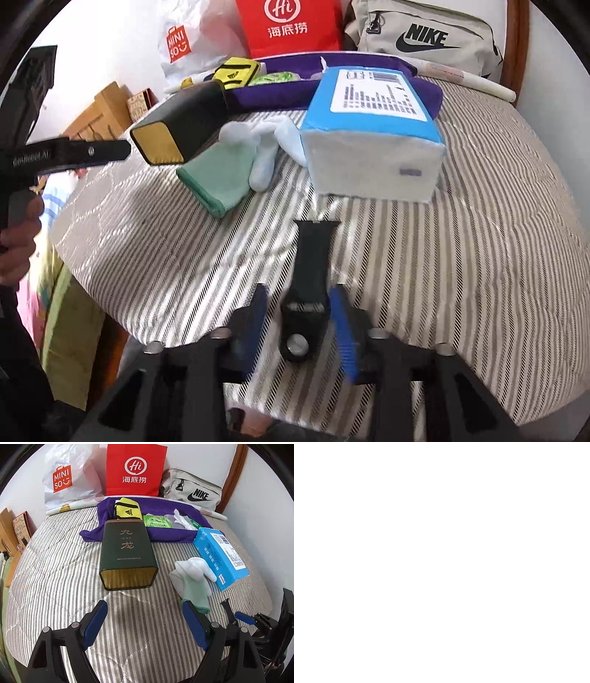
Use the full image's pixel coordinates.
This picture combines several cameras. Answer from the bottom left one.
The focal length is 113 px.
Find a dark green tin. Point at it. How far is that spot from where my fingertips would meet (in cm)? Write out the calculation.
Where the fingertips would meet: at (145, 600), depth ~ 13.1 cm
Dark green tin: at (127, 552), depth ~ 15.2 cm
Ahead = object depth - fingertip depth = 15.2 - 13.1 = 2.1 cm
Right of the fingertips ~ -2.5 cm
Down from the fingertips ~ -6.0 cm
Distance = sqrt(ahead**2 + right**2 + down**2) = sqrt(2.1**2 + (-2.5)**2 + (-6.0)**2) = 6.8 cm
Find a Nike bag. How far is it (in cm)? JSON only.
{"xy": [194, 491], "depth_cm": 38.2}
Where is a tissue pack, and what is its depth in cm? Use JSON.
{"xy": [220, 556], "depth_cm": 19.9}
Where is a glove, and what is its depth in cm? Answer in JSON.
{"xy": [193, 580], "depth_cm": 18.6}
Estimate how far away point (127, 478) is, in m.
0.330
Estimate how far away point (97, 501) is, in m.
0.322
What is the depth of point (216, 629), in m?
0.063
